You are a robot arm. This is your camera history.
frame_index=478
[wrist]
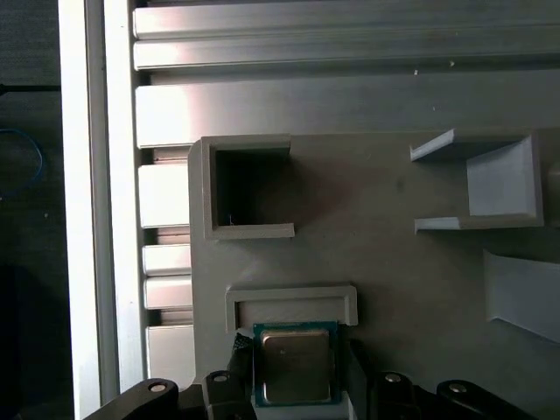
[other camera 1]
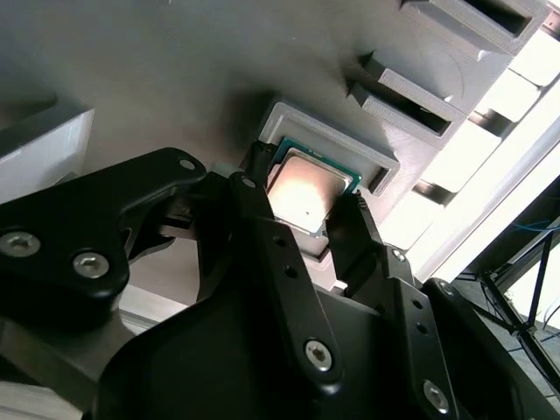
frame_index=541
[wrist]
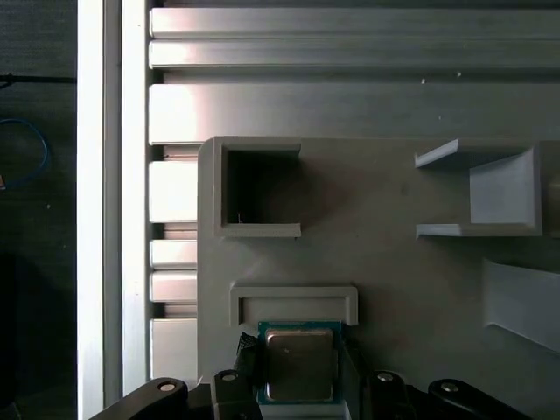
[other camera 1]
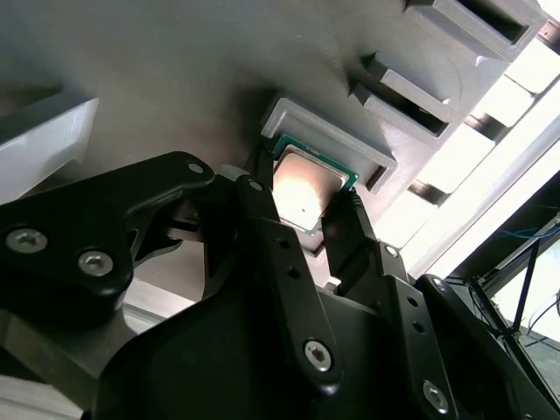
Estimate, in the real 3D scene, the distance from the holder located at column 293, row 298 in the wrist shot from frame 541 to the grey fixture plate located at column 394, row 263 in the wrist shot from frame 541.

about 5.3cm

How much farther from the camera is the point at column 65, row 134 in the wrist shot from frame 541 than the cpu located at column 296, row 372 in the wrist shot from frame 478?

88.1cm

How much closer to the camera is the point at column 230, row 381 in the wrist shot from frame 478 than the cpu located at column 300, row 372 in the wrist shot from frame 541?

3.7cm

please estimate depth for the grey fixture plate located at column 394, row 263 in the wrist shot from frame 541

about 17.0cm

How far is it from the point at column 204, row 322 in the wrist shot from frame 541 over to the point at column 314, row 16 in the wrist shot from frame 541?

about 16.6cm

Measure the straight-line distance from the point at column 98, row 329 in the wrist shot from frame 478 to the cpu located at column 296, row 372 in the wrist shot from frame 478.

about 9.9cm

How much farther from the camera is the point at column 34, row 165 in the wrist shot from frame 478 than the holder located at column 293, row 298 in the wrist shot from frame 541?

86.3cm

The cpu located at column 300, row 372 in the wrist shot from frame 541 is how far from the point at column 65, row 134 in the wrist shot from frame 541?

about 114.1cm

